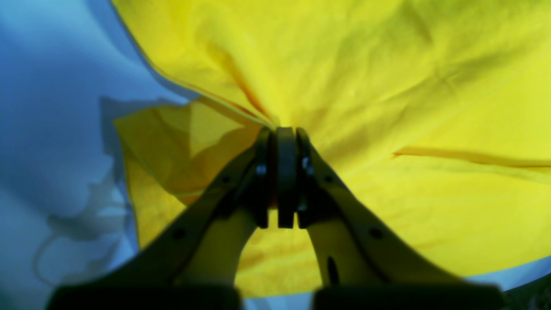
Does the camera see the spot at 122,64 at a greater distance than the spot at 154,175?
A. Yes B. No
B
Which one is more distant from the lens: the spot at 265,59 or the spot at 302,291?
A. the spot at 302,291 B. the spot at 265,59
A
What's the depth to the spot at 410,84?
A. 14.7 cm B. 6.9 cm
A
Let me check the distance from the spot at 302,291 to the spot at 269,31.
A. 34.3 cm B. 18.7 cm C. 62.8 cm D. 115.1 cm
B
quick check: the spot at 333,111 or the spot at 269,31 closer to cam?
A. the spot at 333,111 B. the spot at 269,31
B
